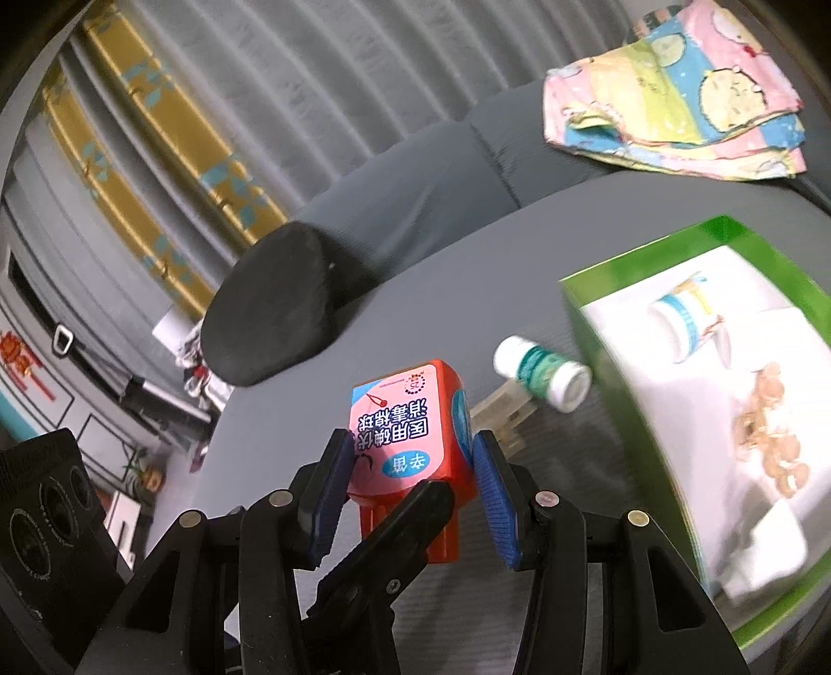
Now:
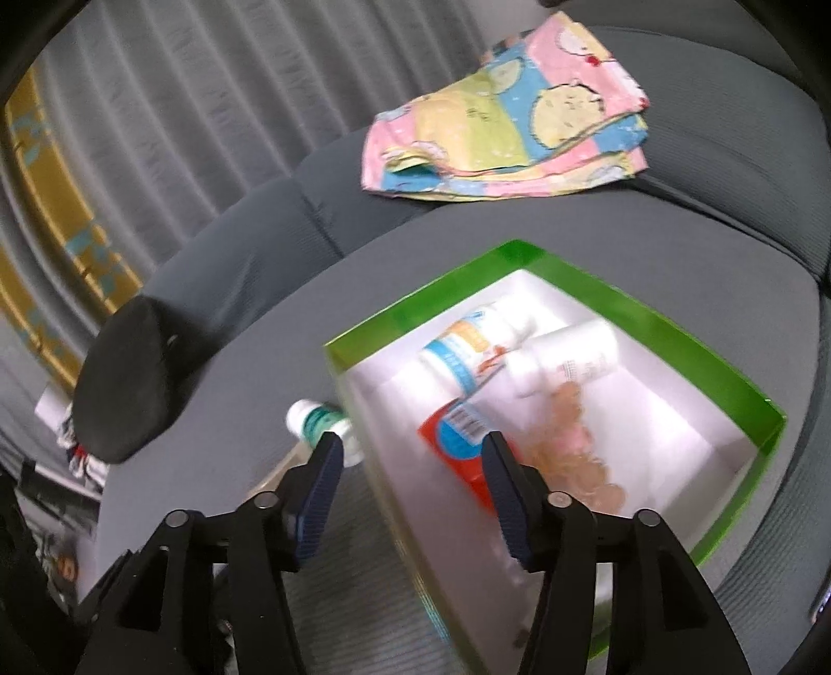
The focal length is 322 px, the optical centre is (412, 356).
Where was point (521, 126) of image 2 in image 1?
[691, 103]
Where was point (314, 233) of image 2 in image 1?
[493, 178]
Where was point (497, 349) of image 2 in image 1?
[717, 317]
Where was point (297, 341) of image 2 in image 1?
[483, 281]
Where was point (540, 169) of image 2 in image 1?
[713, 151]
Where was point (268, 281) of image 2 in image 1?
[441, 220]
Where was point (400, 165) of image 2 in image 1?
[582, 123]
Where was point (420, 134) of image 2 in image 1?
[597, 95]
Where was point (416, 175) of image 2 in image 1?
[597, 135]
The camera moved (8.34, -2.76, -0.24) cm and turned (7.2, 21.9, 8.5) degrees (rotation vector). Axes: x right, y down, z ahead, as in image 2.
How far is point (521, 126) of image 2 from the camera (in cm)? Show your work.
Same point in image 1: (691, 103)
Lens distortion: too large to triangulate
Depth by eye ~ 47.7 cm
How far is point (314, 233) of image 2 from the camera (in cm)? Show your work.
Same point in image 1: (493, 178)
Lens distortion: too large to triangulate
Depth by eye ~ 56.5 cm
